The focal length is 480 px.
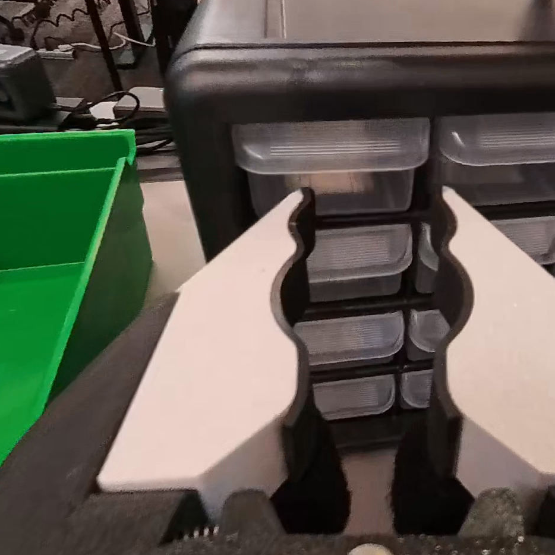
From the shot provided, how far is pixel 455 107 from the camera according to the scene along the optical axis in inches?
4.72

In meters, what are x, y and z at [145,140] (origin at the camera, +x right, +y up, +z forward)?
(-0.124, 0.140, 0.509)

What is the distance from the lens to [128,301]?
1.036 ft

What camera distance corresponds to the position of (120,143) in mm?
340

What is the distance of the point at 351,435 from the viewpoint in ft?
0.836

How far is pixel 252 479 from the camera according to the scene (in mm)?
72

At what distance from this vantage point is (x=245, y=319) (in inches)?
3.60

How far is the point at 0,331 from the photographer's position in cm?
36.0

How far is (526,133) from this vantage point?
0.125 m

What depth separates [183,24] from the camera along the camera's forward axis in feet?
6.192
